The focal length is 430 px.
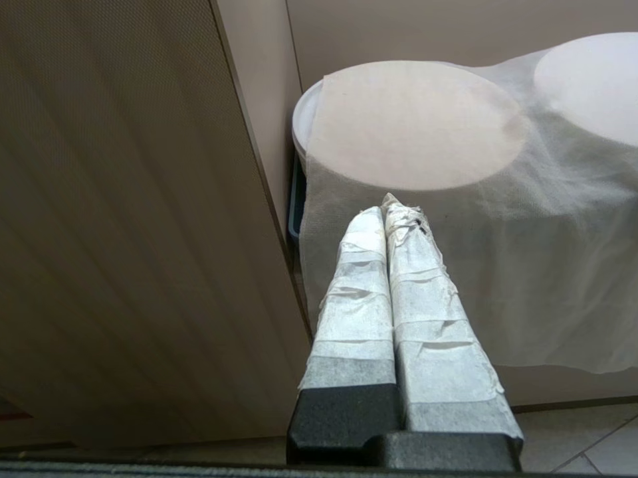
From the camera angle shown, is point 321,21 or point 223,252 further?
point 321,21

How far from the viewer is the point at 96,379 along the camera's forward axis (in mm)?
548

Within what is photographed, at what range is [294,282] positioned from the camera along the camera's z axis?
41.2cm

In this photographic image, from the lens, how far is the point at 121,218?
353mm

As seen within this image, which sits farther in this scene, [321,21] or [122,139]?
[321,21]

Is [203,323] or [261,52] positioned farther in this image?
[203,323]

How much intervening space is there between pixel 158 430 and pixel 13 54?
1.872 feet

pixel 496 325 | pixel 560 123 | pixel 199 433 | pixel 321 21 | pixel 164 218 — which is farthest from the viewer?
pixel 199 433

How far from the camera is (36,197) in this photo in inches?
13.33

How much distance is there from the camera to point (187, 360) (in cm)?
51.3

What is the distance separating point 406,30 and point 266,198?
0.392 metres

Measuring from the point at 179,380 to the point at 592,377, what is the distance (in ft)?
1.865

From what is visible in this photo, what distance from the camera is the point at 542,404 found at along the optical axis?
65.5 centimetres

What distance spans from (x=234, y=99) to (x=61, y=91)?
0.107m

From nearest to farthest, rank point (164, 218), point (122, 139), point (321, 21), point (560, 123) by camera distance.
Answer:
point (122, 139) < point (164, 218) < point (560, 123) < point (321, 21)

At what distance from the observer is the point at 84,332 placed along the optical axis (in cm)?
47.1

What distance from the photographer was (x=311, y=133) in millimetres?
428

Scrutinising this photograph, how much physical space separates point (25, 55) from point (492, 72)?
474mm

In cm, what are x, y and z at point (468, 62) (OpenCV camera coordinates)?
(21.8, -25.8, 61.1)

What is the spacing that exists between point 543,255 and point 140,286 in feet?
1.259

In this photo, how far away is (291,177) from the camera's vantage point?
0.436 m

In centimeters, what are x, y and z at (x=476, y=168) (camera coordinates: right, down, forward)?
(14.3, -6.4, 38.1)

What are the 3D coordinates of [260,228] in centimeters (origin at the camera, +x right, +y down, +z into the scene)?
(-4.8, -0.8, 35.8)
